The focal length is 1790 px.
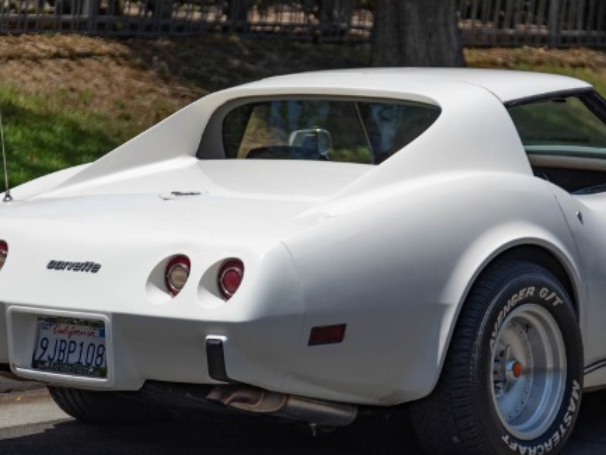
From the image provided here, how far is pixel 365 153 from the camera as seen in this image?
6.72 meters

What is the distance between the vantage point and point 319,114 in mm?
6914

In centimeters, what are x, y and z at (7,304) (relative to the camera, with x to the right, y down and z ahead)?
(-100, 26, 602)

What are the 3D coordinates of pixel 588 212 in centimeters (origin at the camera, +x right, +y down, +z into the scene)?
(106, -6, 664)

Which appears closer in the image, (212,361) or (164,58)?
(212,361)

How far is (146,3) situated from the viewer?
16134mm

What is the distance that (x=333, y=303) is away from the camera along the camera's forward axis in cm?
573

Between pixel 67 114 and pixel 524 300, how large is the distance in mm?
8089

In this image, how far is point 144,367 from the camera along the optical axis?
5.77m

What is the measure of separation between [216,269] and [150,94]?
30.0ft

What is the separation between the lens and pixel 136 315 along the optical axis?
5.71 meters

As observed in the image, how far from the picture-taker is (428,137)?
6.35 meters

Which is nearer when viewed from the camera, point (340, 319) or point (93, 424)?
point (340, 319)

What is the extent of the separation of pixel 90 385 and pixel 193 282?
1.82 ft

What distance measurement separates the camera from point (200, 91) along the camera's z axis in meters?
15.0

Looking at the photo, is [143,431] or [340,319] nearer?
[340,319]

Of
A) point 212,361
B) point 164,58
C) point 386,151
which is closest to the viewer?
point 212,361

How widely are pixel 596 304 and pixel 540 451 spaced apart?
2.15ft

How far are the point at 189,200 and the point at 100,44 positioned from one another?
9363 mm

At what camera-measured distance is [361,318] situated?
5788mm

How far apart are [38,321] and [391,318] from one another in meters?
1.19

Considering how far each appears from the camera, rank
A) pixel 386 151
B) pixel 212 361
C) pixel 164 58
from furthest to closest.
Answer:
pixel 164 58, pixel 386 151, pixel 212 361

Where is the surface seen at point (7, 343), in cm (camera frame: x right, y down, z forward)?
(-100, 40, 607)
